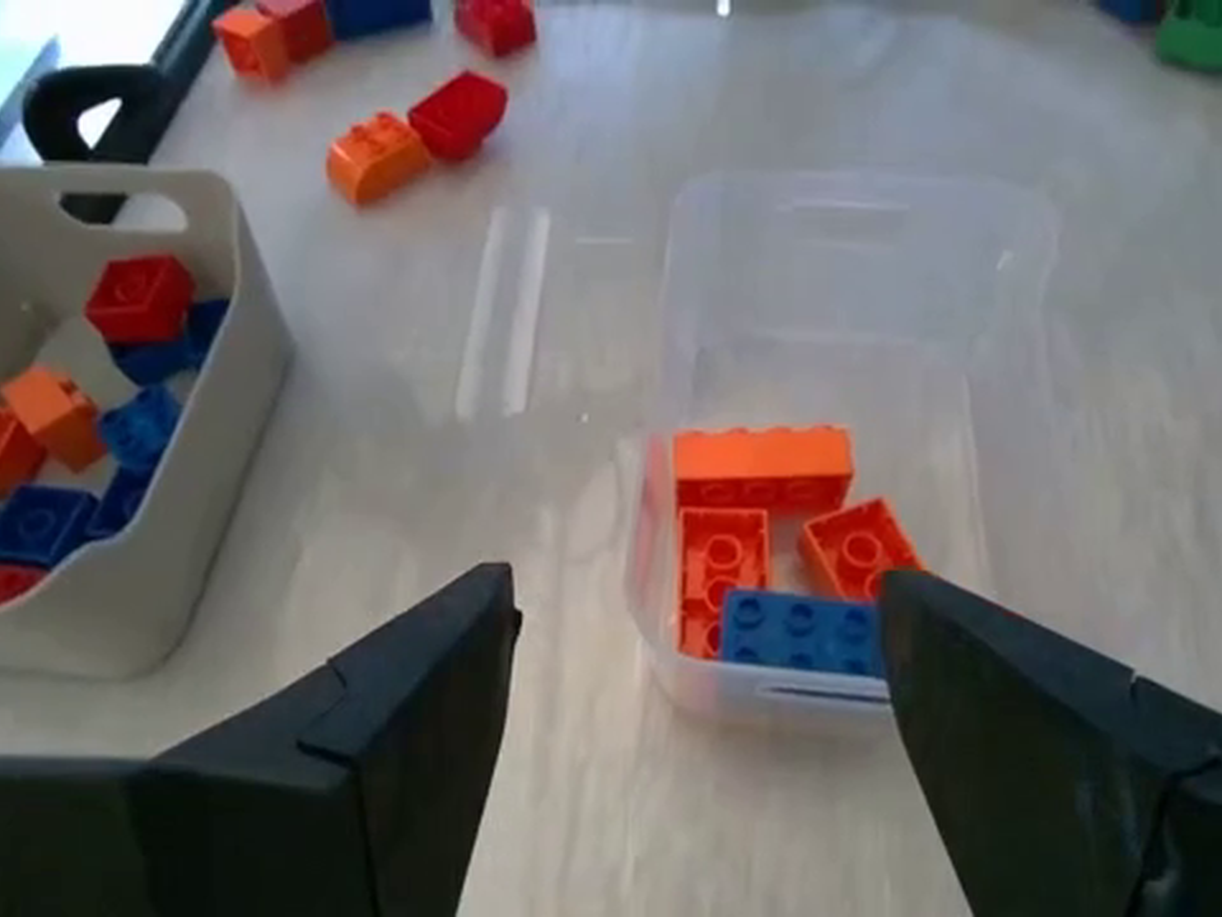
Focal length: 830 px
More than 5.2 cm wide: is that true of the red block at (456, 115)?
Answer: no
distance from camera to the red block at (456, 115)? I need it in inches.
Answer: 17.3
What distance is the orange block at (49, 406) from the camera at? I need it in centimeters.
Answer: 33.3
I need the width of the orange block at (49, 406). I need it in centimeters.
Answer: 2.4
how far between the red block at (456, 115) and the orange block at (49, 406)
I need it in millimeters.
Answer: 245
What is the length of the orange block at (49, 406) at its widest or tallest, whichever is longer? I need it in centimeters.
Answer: 4.6
